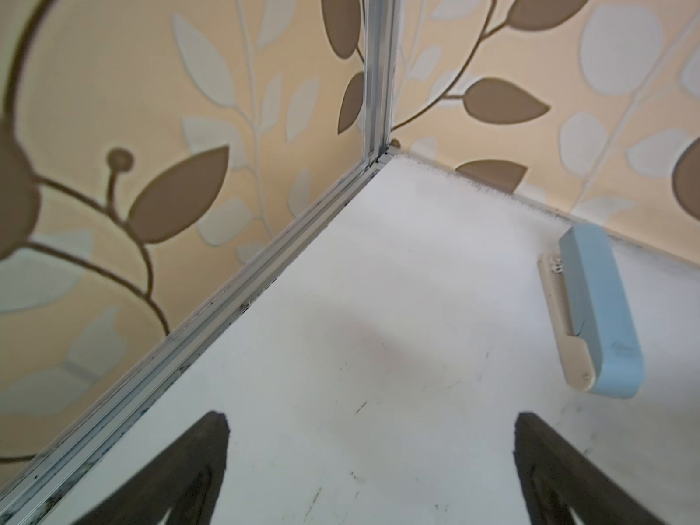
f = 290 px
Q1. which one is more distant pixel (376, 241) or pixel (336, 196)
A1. pixel (336, 196)

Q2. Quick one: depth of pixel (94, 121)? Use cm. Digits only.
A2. 20.9

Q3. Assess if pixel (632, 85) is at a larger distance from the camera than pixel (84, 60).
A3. yes

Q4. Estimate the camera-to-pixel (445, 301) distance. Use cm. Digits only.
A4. 30.5

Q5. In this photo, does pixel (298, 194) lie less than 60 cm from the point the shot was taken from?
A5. yes

